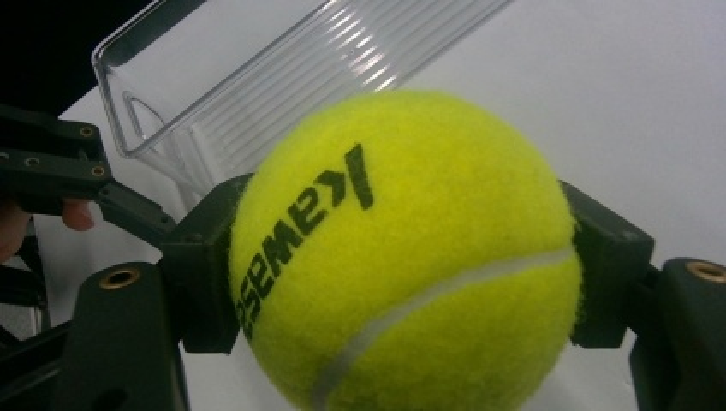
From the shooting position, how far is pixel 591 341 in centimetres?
7.8

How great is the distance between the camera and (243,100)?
10.46 inches

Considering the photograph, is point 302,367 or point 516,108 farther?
point 516,108

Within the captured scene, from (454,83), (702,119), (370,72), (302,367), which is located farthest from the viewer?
(370,72)

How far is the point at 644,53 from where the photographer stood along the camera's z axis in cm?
18.5

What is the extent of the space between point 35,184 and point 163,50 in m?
0.118

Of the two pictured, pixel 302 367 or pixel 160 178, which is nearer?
pixel 302 367

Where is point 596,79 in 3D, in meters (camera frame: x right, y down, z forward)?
(0.120, -0.065, 0.188)

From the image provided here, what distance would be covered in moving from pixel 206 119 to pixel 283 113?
0.218 ft

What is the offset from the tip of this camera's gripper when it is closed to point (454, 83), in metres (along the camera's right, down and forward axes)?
(0.045, -0.080, 0.104)

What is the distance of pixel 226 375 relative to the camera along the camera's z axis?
0.191 m

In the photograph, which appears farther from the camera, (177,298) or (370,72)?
(370,72)

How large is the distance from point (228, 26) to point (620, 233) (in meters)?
0.328

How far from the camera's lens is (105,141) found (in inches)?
11.84

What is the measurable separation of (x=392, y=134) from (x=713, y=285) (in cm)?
6.1

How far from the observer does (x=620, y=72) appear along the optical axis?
7.31 inches

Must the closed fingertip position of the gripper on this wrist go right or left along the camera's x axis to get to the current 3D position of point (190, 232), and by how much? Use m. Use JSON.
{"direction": "left", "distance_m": 0.044}

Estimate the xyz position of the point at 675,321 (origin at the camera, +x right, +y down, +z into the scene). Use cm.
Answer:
(5.1, 1.9, 6.0)

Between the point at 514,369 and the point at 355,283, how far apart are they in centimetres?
3.0

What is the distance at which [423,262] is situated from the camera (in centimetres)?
5.4

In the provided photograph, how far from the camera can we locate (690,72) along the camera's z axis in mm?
174

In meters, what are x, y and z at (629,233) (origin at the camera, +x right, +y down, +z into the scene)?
(0.052, 0.005, 0.072)

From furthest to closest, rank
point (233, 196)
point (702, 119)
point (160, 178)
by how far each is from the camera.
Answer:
point (160, 178)
point (702, 119)
point (233, 196)

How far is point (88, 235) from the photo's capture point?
268mm

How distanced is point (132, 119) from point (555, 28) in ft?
0.788

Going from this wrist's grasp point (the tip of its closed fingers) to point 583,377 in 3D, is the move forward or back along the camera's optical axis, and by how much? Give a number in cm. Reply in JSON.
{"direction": "forward", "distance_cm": 2.9}

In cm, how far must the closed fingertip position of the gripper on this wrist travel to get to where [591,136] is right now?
12.8
